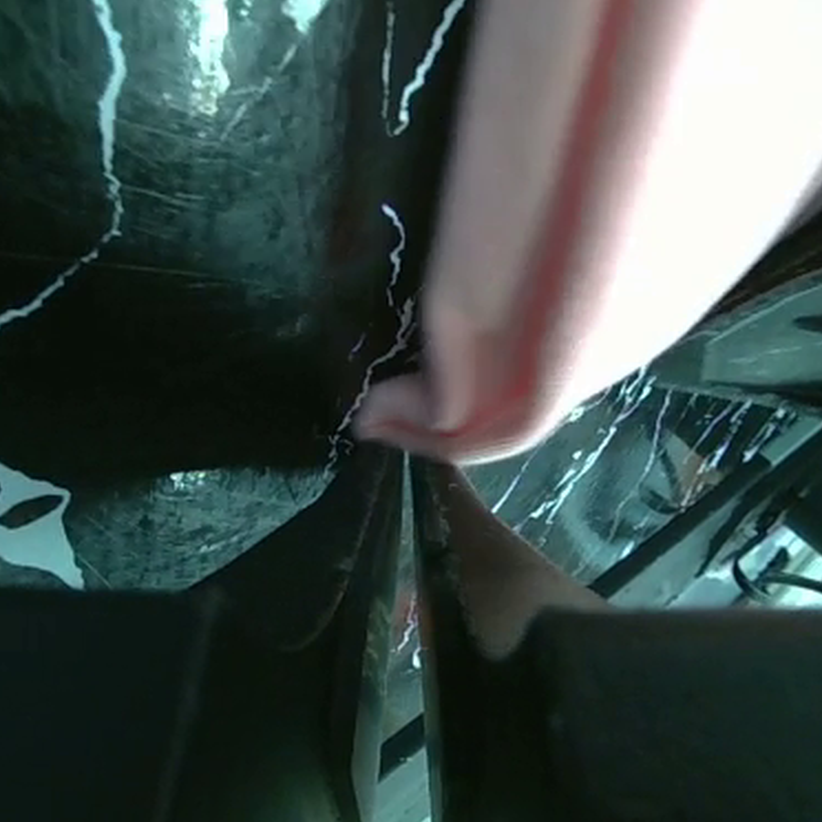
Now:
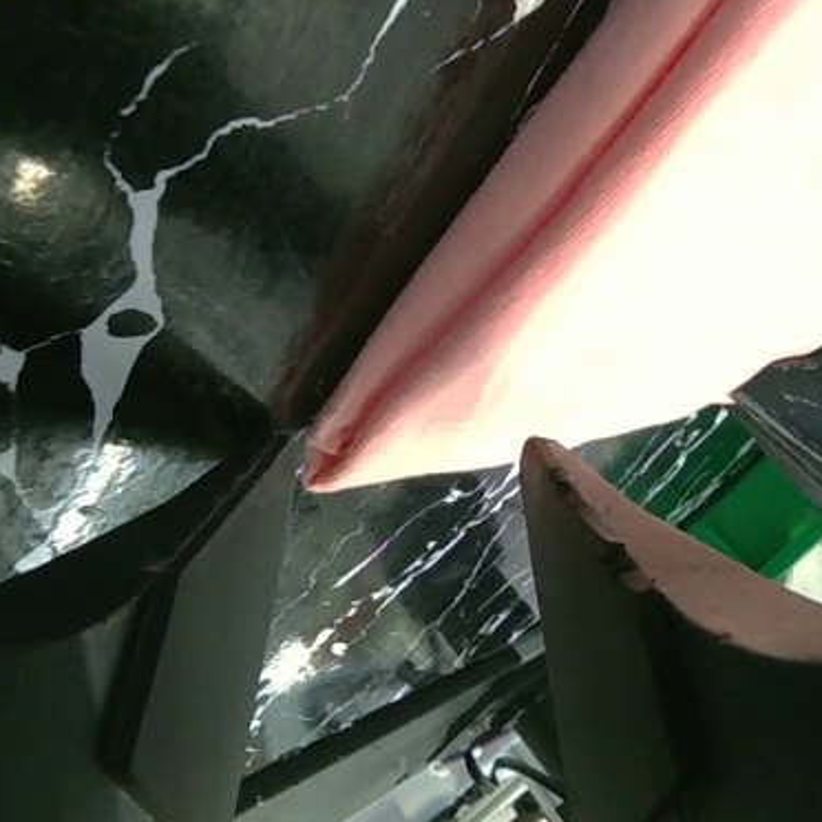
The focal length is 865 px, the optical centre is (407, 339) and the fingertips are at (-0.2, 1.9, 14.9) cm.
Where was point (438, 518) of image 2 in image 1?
[568, 435]
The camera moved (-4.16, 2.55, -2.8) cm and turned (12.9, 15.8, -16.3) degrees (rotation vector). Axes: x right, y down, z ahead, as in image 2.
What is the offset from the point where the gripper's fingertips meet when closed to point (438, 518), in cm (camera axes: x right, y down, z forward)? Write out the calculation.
In image 1: (568, 435)
Lens distortion: small
Corrected for the turn = (568, 435) rotated by (-12.9, -15.8, 16.3) degrees = (268, 647)
Disparity in x = 268 − 438 = -170 px
Pixels from centre = 268 − 407 = -139 px
Depth = (focal length × move right − pixels from centre × move ahead) ÷ disparity = (865 × (-4.16) − (-139) × (-2.8)) ÷ (-170) = (-3598.4 − 389.2) ÷ (-170) = -3987.6 ÷ (-170) = 23.5 cm
Right of the camera = (x − centre x) × depth ÷ focal length = (438 − 407) × 23.5 ÷ 865 = 0.8 cm
Down from the camera = (y − centre y) × depth ÷ focal length = (518 − 339) × 23.5 ÷ 865 = 4.9 cm
Offset = (right, down, depth) − fingertips = (0.8, 4.9, 23.5) − (-0.2, 1.9, 14.9) = (1.0, 3.0, 8.6) cm
Is that point where the fingertips would close? no
